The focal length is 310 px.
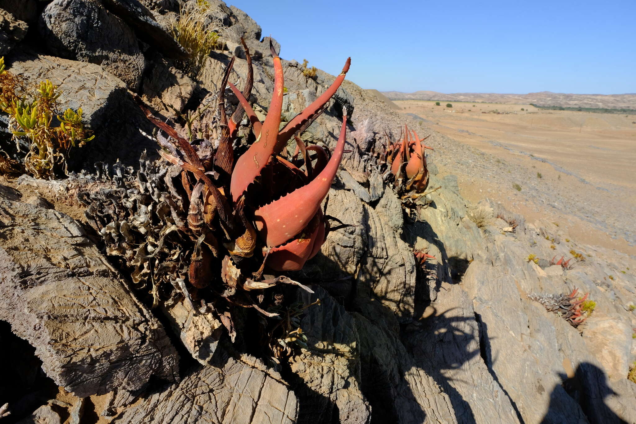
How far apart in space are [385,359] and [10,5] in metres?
4.52

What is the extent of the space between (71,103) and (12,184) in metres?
0.88

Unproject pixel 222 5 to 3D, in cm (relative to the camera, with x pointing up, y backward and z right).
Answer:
(787, -1172, -365)

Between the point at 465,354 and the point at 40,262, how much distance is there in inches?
163

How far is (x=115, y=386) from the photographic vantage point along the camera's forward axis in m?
1.32

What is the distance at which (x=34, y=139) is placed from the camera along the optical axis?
1.87 meters

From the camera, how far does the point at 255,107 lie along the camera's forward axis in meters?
3.91

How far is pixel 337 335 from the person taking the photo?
2330 mm

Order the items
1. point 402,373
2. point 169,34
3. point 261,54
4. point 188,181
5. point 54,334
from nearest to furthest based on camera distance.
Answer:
point 54,334
point 188,181
point 402,373
point 169,34
point 261,54

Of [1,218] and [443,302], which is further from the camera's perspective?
[443,302]

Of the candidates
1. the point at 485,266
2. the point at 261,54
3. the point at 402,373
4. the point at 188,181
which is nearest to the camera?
the point at 188,181

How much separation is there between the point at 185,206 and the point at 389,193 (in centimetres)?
346

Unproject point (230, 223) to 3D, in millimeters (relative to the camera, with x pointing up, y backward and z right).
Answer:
(-53, -1409, -401)

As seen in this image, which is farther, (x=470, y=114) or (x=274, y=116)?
(x=470, y=114)

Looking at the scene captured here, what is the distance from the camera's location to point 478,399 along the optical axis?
10.9 ft

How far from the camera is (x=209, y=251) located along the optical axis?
59.4 inches

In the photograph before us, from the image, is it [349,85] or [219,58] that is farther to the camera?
[349,85]

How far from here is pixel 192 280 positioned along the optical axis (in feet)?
4.82

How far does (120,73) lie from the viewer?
10.9 ft

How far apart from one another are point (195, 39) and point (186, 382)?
4.77 m

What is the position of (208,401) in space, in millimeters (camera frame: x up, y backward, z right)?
(-898, -1460, -518)

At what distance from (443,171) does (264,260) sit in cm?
1169

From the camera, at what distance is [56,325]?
117 centimetres
